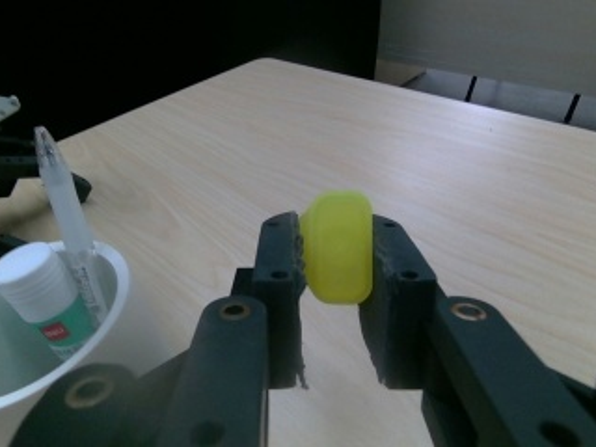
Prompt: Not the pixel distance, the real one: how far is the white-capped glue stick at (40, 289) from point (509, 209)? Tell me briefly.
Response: They're about 31.5 centimetres apart.

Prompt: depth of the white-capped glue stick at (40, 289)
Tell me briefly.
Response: Close to 16.6 centimetres.

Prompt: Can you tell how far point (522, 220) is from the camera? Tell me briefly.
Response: It's about 30.6 centimetres away.

